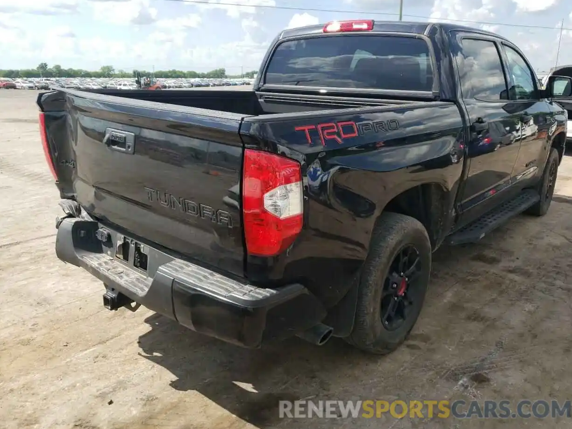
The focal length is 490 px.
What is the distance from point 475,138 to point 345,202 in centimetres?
169

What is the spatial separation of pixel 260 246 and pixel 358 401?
1162 mm

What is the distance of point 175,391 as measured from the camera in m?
2.73

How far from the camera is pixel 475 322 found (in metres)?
3.49

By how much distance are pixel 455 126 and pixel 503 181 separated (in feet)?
4.25

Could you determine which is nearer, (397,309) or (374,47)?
(397,309)

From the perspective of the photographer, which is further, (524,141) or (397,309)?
(524,141)

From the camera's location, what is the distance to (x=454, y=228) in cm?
372

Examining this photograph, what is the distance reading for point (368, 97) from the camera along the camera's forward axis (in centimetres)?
375

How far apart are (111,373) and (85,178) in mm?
1170

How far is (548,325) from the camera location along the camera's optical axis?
346 centimetres

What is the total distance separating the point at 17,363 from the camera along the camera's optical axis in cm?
294

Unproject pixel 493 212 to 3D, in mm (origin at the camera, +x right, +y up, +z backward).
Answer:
(1904, 15, -4491)

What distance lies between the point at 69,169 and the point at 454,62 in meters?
2.76

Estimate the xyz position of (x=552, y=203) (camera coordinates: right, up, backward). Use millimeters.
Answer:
(3609, 143, -6625)

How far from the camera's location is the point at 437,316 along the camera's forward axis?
357 centimetres

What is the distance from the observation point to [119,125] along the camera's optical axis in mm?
2554

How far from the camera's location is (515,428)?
2.48 m

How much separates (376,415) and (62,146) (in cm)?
251

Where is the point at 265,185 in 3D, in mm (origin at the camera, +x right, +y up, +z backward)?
(-86, 119, -2021)

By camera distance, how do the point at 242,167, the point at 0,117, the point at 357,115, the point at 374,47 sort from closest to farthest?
the point at 242,167 → the point at 357,115 → the point at 374,47 → the point at 0,117

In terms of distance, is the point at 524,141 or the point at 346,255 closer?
the point at 346,255

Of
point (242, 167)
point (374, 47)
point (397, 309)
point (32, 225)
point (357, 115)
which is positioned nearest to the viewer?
point (242, 167)
